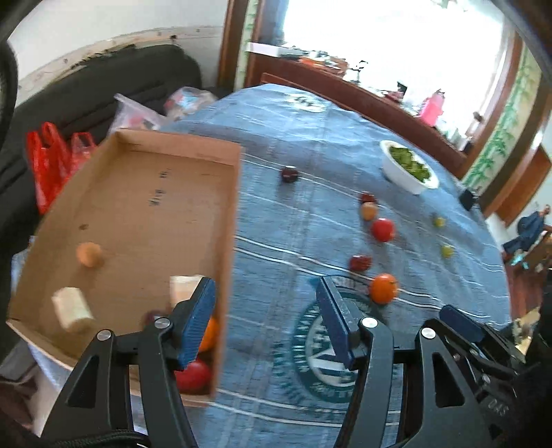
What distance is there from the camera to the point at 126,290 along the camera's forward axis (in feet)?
0.518

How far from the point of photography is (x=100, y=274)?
6.17 inches

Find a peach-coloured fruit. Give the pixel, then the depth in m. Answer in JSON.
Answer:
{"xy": [89, 254], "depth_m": 0.146}

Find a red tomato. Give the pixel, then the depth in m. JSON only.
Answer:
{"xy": [193, 375], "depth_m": 0.117}

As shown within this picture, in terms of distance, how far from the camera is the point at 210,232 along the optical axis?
223mm

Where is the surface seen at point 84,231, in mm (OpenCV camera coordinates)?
(-202, 6, 174)

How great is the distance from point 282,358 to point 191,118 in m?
0.427

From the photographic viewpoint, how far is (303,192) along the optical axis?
298 millimetres

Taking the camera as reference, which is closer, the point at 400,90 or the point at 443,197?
the point at 443,197

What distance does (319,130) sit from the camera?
447 millimetres

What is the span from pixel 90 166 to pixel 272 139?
0.940 ft

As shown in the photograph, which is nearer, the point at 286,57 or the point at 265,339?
the point at 265,339

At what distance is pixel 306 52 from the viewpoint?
83.7 centimetres

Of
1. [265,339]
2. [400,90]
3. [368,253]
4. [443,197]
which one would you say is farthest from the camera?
[400,90]

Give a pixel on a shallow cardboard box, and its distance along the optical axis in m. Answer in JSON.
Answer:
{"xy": [145, 220], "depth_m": 0.207}

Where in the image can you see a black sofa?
(69, 100)

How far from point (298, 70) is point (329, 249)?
93.0 centimetres

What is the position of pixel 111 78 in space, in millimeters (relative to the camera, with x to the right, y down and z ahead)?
(-716, -691, 609)

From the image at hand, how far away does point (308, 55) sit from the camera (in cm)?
82.0

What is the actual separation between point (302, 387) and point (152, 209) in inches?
9.36

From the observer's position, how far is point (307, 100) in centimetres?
55.2
